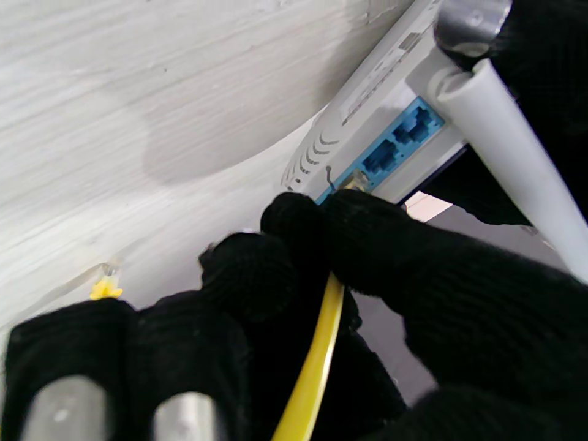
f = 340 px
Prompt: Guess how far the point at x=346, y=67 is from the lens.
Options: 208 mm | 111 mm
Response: 208 mm

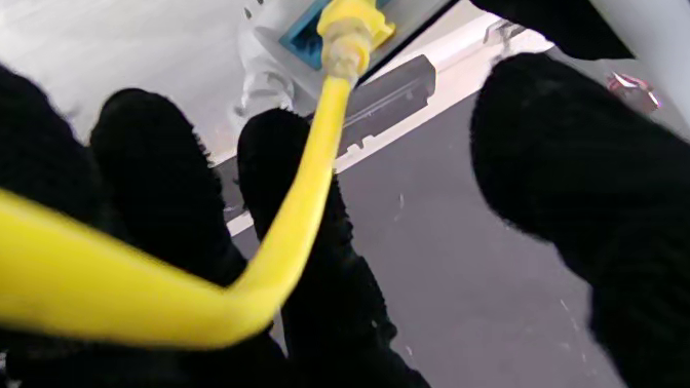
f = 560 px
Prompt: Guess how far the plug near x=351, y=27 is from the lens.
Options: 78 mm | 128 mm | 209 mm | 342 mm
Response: 128 mm

